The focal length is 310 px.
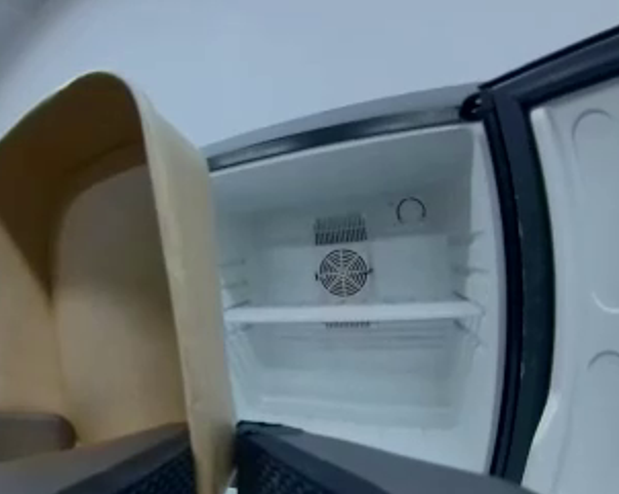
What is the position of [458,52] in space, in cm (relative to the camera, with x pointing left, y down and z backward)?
(-40.8, -50.1, -74.9)

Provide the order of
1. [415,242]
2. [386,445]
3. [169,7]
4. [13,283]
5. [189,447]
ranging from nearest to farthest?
[189,447] → [13,283] → [386,445] → [415,242] → [169,7]

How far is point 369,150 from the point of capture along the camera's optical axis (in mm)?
352

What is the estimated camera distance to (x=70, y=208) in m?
0.12

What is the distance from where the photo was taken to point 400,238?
0.53 m

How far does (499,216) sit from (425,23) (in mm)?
753

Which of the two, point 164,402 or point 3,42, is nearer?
point 164,402

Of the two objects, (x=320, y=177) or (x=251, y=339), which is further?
(x=251, y=339)

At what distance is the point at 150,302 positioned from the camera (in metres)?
0.12

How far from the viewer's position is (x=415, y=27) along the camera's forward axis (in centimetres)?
77.7

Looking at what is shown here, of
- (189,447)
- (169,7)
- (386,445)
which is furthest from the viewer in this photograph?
(169,7)

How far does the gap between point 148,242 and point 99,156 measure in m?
0.05

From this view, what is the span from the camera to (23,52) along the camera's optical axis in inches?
52.83

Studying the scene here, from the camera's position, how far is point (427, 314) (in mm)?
374

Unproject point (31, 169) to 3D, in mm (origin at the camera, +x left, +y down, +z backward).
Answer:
(130, -42, -109)

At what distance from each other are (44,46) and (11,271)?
2.22m

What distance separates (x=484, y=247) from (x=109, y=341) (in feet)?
1.16

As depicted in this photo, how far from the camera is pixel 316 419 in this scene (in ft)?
1.66

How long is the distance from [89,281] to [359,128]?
307 mm

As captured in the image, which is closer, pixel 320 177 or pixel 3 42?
pixel 320 177

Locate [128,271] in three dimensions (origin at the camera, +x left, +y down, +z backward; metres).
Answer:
(0.079, 0.010, -0.120)

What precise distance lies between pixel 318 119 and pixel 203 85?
0.43 m

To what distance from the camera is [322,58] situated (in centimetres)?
83.9
